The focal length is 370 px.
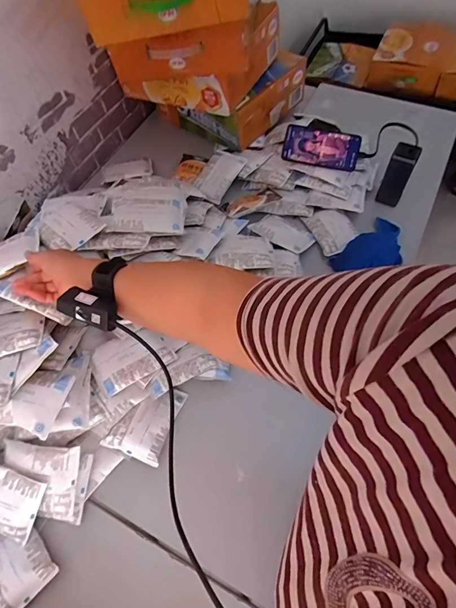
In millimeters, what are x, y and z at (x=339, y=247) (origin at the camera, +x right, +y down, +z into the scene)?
(234, -118, 784)

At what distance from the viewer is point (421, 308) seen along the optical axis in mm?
191

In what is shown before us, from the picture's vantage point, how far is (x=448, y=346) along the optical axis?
0.177m

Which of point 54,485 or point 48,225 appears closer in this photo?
point 54,485

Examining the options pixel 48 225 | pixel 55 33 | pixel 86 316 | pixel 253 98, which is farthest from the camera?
pixel 253 98

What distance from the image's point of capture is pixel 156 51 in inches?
28.42

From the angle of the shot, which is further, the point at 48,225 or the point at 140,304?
the point at 48,225

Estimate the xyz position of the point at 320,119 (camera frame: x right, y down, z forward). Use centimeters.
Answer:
(23.0, -45.8, 92.8)

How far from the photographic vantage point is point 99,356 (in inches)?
25.22

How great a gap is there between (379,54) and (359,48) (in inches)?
6.67

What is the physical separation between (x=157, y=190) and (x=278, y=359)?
1.776 feet

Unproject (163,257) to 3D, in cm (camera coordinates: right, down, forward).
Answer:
(-11.9, -8.6, 68.9)

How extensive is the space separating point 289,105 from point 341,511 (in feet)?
3.373

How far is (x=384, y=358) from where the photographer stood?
193 mm

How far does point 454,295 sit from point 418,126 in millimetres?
1101

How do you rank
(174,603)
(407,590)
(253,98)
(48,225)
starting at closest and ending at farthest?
1. (407,590)
2. (174,603)
3. (48,225)
4. (253,98)

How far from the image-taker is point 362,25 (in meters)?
1.631

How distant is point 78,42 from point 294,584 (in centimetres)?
99.7

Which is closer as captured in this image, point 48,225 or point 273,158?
point 48,225

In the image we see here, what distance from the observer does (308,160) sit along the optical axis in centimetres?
83.4

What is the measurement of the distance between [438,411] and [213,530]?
0.507 m

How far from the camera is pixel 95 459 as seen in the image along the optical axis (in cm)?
60.9

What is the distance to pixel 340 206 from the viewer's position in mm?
825
